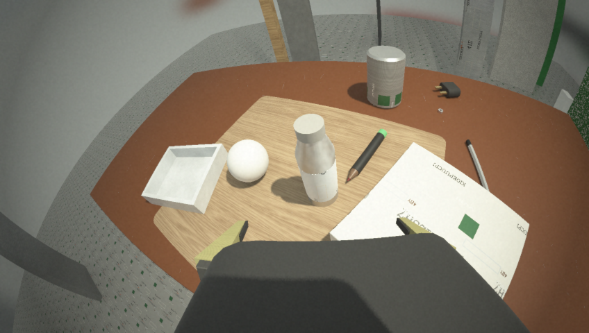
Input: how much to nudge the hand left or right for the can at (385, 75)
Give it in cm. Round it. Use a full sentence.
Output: Centering the tool tip on the can at (385, 75) calls for a sideways translation of 14 cm right.
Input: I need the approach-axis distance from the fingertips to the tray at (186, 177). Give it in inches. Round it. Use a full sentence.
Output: Along the tool axis, the tray at (186, 177) sits beyond the tool tip by 10 in.
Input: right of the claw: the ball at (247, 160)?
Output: No
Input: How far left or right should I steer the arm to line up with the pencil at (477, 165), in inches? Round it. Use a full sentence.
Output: The left/right displacement of the pencil at (477, 165) relative to the tool tip is 11 in right.
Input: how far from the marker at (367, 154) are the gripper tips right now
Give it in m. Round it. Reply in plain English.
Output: Straight-line range from the fingertips to the marker at (367, 154): 0.21 m.
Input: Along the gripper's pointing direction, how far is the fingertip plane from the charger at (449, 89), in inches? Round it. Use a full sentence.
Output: The forward distance from the fingertips along the gripper's pointing direction to the charger at (449, 89) is 11 in.
